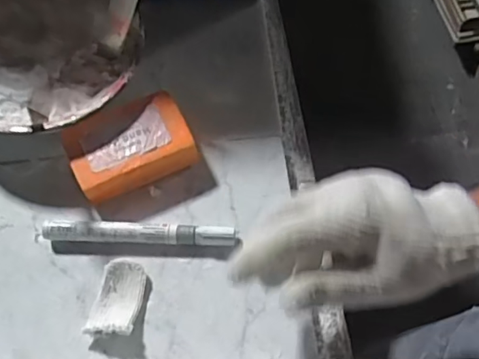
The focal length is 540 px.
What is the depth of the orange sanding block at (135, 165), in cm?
42.8
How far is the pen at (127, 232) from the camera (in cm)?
40.8
